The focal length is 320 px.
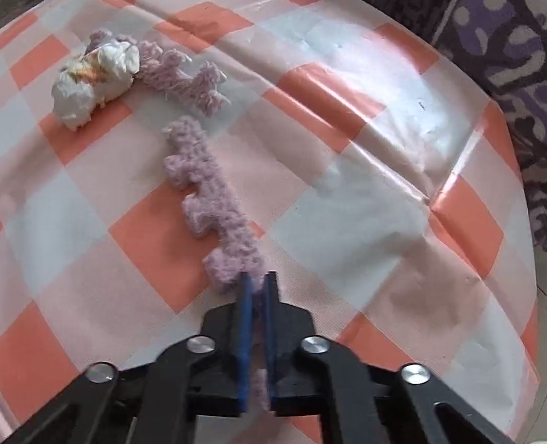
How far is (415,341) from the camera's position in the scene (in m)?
0.13

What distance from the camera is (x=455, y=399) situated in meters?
0.06

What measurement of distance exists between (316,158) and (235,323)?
3.86 inches

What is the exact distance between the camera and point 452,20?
0.23 m

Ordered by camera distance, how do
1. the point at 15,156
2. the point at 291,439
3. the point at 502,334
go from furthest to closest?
the point at 15,156 > the point at 502,334 > the point at 291,439

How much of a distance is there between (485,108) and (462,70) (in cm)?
4.5

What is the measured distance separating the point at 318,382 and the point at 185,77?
175 millimetres

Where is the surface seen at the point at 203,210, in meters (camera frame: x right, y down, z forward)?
(-0.032, -0.005, 0.146)

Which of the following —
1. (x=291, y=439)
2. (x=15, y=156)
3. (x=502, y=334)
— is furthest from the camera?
(x=15, y=156)

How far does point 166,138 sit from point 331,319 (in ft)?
0.42

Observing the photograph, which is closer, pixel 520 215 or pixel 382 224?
pixel 382 224

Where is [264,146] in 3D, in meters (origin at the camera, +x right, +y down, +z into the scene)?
(-0.005, -0.039, 0.165)

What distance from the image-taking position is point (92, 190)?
154 millimetres

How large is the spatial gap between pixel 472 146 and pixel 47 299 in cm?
27.2

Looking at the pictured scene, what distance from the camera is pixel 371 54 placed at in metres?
0.20

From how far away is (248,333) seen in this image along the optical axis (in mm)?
90

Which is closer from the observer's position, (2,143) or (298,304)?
(298,304)

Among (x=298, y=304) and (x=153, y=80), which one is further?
(x=153, y=80)

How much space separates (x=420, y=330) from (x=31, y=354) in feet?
0.62

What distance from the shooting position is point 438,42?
0.25 m

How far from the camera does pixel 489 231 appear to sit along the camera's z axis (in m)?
0.16

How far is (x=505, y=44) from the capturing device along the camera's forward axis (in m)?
0.20

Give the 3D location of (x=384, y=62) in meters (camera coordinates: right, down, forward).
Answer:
(0.082, -0.114, 0.201)
